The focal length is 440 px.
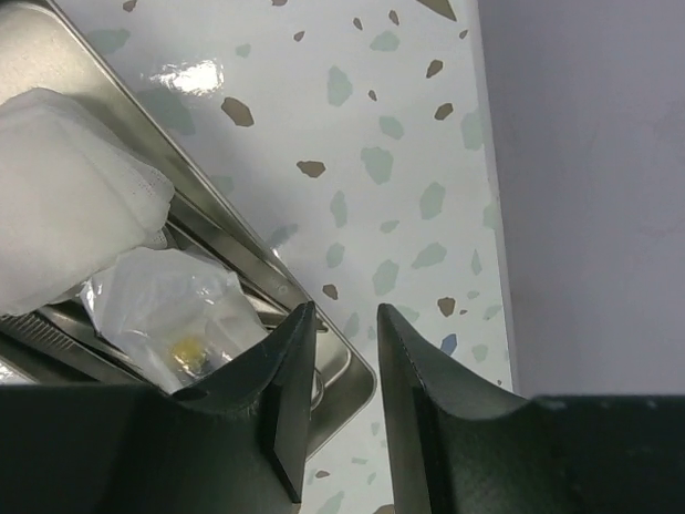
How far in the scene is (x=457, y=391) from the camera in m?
0.07

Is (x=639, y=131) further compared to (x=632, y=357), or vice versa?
(x=632, y=357)

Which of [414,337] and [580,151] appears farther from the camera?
[580,151]

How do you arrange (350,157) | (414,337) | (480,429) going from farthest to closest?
(350,157) → (414,337) → (480,429)

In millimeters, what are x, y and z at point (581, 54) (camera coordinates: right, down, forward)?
(107, -91, 192)

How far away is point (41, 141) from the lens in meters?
0.12

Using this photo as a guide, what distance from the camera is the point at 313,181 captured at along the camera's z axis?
7.65 inches

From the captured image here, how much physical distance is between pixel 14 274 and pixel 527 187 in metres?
0.24

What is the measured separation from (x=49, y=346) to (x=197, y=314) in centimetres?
5.3

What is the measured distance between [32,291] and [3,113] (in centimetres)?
5.4

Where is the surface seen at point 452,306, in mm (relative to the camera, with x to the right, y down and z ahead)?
(63, 28, 248)

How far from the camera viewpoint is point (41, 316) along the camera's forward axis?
0.15m

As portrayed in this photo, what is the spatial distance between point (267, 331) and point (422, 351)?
0.362 ft

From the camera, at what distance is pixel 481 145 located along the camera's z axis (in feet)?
0.74

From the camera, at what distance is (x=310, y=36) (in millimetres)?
177

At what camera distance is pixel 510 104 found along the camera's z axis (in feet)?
0.75

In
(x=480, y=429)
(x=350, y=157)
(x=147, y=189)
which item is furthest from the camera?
(x=350, y=157)

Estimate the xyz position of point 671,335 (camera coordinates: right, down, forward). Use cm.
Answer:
(16.2, 3.8, 20.9)

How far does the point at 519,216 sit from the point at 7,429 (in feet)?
0.87

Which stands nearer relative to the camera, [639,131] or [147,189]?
[147,189]

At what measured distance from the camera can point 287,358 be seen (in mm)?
95

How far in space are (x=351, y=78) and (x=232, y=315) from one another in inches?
4.42

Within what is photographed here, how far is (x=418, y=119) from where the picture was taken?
8.13 inches
